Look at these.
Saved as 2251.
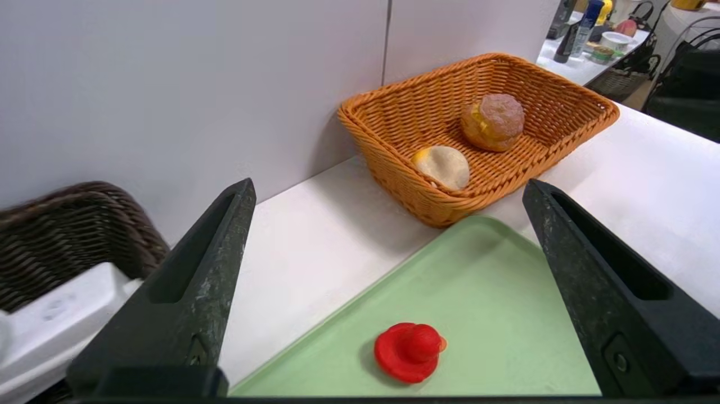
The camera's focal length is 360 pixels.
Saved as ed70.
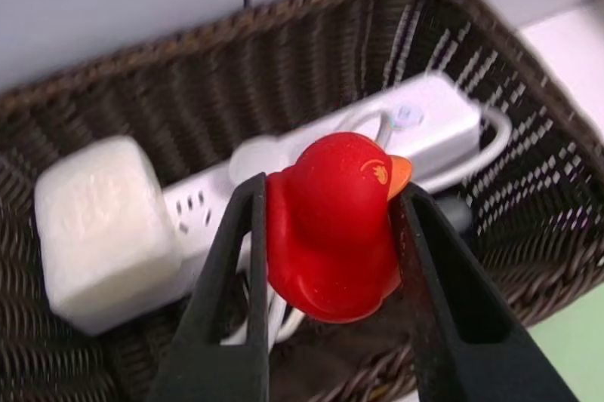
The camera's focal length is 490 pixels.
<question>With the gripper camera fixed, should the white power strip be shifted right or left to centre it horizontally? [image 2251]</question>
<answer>right</answer>
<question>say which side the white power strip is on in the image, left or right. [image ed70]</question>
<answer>right</answer>
